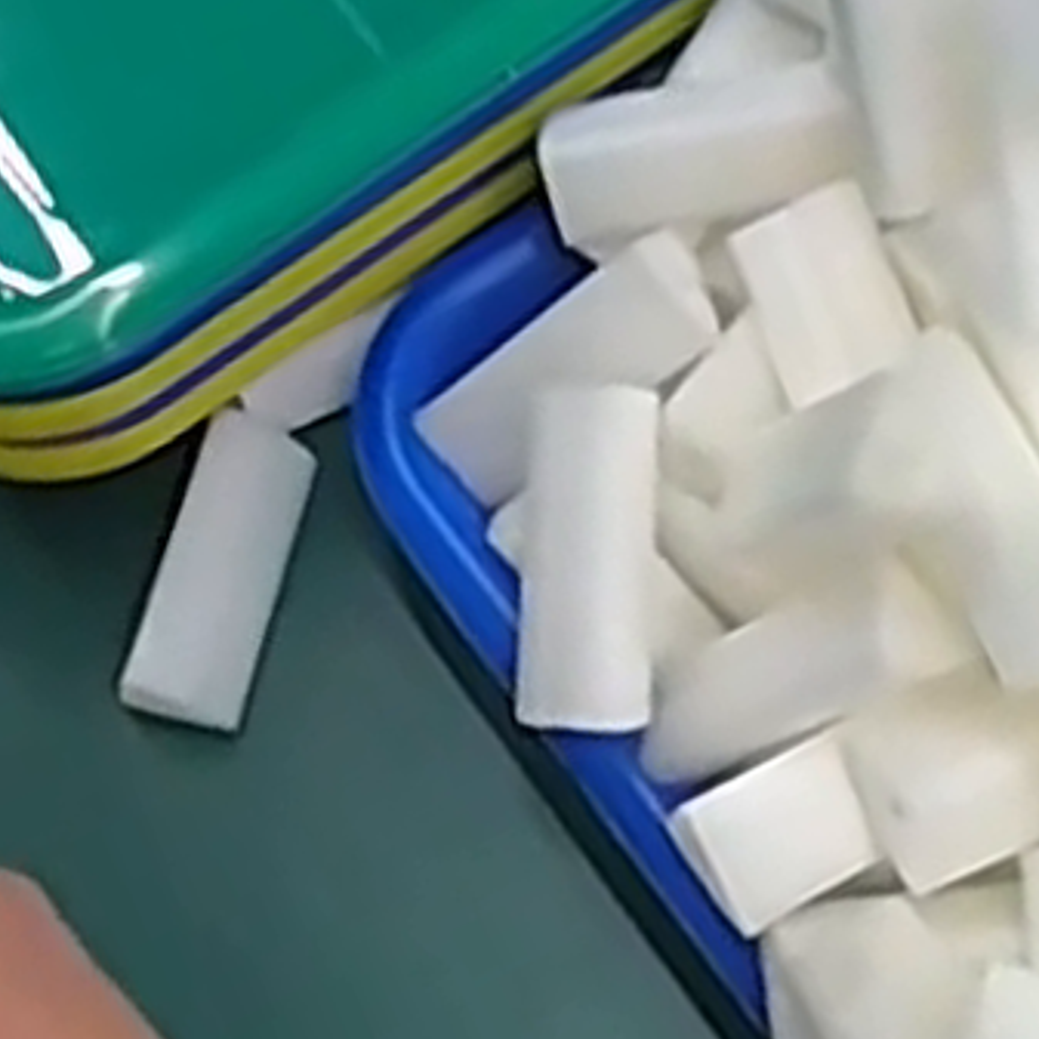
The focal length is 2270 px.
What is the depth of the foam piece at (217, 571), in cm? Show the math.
Edge pixels: (263, 419), (173, 724)
Actual size ≈ 4.8 cm
Apparent size = √((263 − 173)² + (724 − 419)²) = 318 px
Depth = focal length × actual size ÷ apparent size = 2270 × 4.8 ÷ 318 = 34.3 cm
